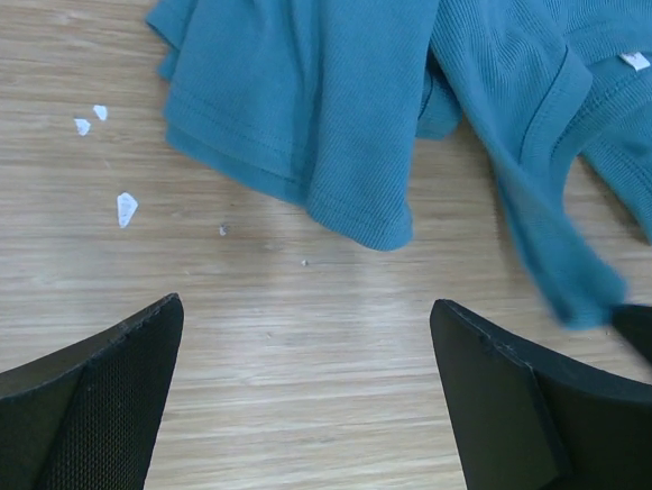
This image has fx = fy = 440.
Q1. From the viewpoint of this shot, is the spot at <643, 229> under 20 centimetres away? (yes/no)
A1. no

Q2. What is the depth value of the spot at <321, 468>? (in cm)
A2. 25.3 centimetres

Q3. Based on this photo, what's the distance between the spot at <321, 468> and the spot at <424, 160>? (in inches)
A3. 7.3 inches

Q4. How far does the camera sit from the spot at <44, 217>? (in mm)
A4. 201 millimetres

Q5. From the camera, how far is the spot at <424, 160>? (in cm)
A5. 23.9 centimetres

